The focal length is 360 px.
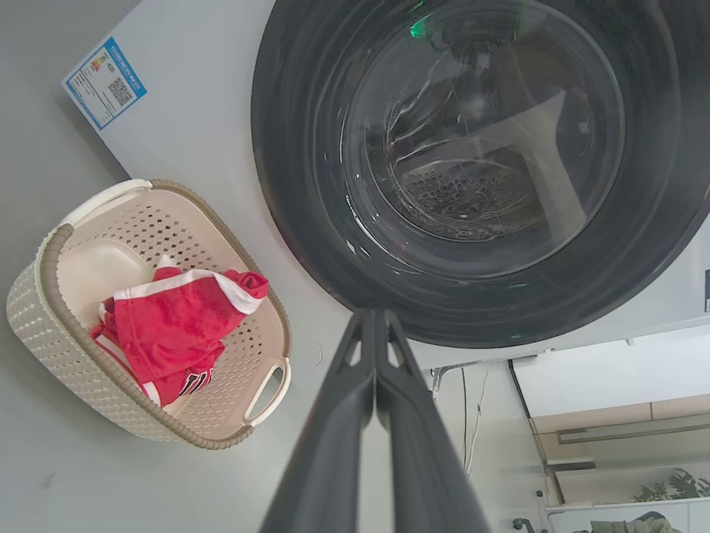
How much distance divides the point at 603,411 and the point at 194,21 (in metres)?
4.125

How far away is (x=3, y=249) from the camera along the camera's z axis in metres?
0.394

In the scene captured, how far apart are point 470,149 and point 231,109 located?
0.890 ft

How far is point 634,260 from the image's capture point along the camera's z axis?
1.162 ft

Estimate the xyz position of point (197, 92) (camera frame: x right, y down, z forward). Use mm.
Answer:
(-173, -190, 416)

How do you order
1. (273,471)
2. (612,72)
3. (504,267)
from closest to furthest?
1. (612,72)
2. (504,267)
3. (273,471)

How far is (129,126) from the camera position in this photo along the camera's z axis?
453 mm

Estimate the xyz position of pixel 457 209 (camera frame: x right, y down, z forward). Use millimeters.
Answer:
(128, -69, 448)

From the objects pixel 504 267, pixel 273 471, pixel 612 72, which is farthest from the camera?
pixel 273 471

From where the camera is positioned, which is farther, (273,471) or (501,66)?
(273,471)

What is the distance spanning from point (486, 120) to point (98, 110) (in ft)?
1.489

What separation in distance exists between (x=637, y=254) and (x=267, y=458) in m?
0.613

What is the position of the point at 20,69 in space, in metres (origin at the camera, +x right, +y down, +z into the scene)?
(-0.420, -0.249, 0.472)

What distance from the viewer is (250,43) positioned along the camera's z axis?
38.0 cm

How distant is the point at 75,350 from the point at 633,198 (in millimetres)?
514

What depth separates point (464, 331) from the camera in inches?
17.71

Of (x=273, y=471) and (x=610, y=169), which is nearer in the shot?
(x=610, y=169)

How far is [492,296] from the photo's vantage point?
43.0 centimetres

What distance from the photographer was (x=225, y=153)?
443mm

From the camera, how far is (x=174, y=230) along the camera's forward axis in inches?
18.12

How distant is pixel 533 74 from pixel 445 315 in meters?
0.281

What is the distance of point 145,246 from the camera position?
0.475m

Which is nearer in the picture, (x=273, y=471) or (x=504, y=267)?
(x=504, y=267)
